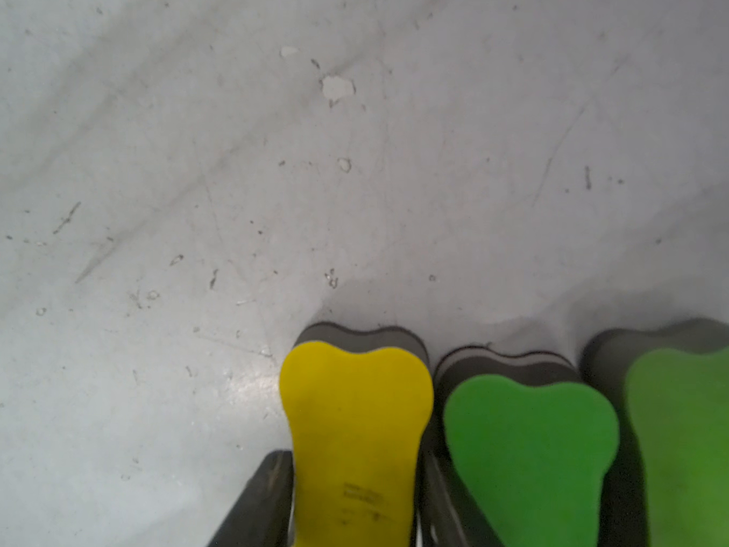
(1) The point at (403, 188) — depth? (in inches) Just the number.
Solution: 3.8
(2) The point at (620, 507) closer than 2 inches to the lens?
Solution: no
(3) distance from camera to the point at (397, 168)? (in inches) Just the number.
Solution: 3.8
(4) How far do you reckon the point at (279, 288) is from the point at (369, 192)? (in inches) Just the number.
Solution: 1.4
